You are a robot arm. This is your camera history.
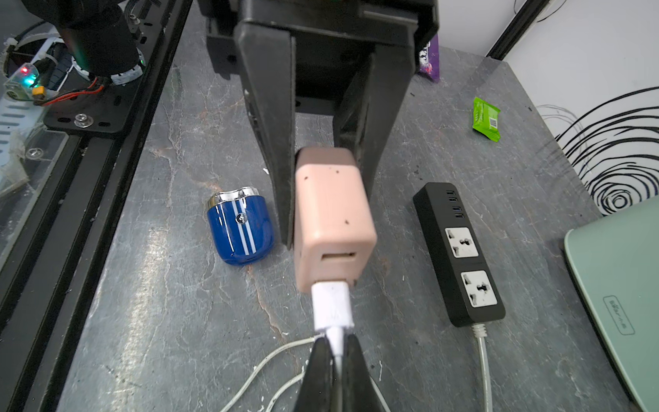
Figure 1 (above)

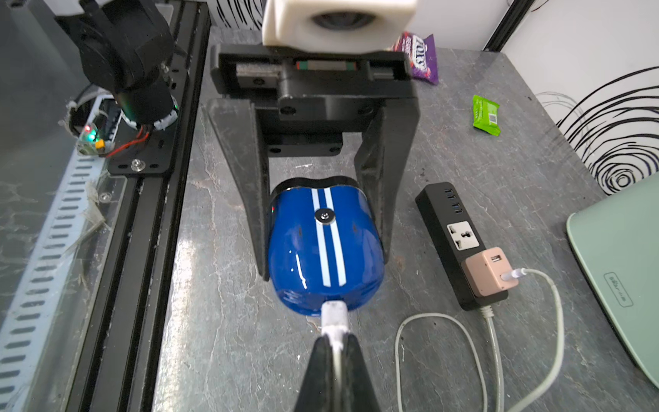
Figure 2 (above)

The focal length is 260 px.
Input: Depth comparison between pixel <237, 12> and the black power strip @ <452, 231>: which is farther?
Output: pixel <237, 12>
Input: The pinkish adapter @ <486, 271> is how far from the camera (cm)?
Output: 27.4 centimetres
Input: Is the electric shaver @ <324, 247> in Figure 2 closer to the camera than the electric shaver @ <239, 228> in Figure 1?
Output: yes
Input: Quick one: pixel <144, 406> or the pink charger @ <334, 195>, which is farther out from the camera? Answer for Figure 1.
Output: pixel <144, 406>
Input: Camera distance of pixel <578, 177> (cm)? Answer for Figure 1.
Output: 47.2 centimetres
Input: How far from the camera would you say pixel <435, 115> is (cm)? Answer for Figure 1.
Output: 45.1 centimetres
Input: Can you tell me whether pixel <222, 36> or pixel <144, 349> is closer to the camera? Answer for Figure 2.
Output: pixel <144, 349>
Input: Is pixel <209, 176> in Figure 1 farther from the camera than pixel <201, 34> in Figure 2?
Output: no
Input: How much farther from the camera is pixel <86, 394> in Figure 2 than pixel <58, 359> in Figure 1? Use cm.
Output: 3.7 centimetres
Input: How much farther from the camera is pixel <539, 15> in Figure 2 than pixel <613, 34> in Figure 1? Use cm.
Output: 12.9 centimetres
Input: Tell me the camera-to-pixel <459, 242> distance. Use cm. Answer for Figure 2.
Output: 33.3 centimetres
